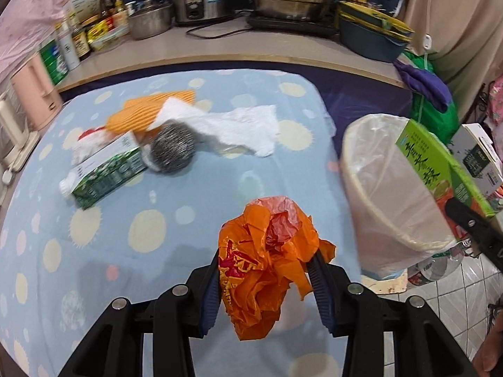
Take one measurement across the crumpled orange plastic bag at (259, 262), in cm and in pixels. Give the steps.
True size ≈ 4.5 cm
Edges: (222, 225), (287, 290)
Size in the image = √((287 − 222)² + (290 − 225)²) = 92 px
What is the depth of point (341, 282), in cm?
8.0
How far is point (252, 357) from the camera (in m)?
0.160
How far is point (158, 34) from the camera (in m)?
0.551
